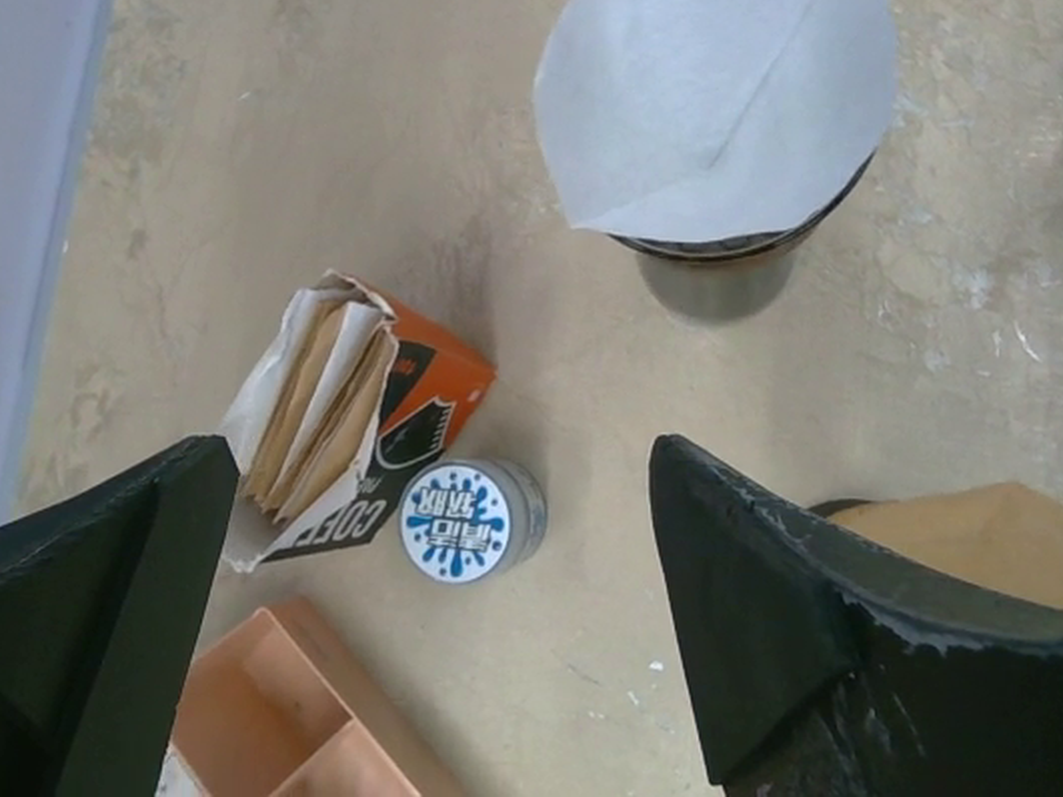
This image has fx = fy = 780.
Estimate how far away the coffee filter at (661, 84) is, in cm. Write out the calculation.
Actual size ≈ 10.7 cm
Opposite edges: (535, 80), (895, 94)
Size in pixels = √((895 − 535)² + (94 − 80)²) = 360 px
Distance from the camera = focal length × actual size ÷ size in pixels = 780 × 10.7 ÷ 360 = 23.2 cm
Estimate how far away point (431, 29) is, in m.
0.533
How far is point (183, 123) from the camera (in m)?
0.585
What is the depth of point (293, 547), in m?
0.393
